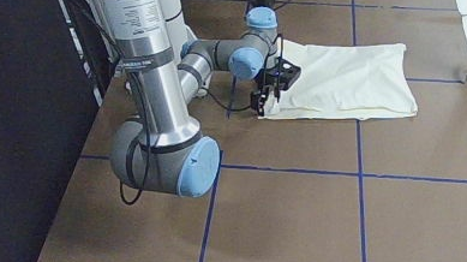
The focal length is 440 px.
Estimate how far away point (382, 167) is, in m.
1.250
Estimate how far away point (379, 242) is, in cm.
111.5
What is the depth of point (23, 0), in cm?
101.2
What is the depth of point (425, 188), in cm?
121.4
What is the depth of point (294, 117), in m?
1.352
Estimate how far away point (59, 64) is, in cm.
119.5
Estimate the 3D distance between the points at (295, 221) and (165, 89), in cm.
53.3
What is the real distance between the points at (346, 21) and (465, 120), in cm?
58.9
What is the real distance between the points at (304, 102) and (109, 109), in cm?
60.2
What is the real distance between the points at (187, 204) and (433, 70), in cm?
92.8
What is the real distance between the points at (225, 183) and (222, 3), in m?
0.845
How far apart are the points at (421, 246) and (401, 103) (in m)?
0.487
